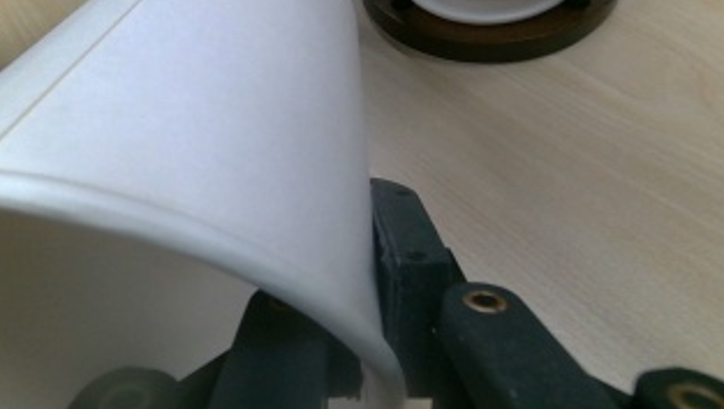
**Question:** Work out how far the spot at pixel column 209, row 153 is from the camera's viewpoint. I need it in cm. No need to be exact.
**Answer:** 7

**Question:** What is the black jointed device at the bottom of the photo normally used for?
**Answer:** Gripping objects

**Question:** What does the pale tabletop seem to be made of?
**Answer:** Light wood

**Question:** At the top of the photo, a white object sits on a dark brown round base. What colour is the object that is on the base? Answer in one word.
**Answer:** White

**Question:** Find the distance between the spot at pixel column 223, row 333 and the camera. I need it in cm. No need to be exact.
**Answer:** 14

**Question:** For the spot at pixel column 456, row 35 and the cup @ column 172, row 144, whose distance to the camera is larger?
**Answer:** spot at pixel column 456, row 35

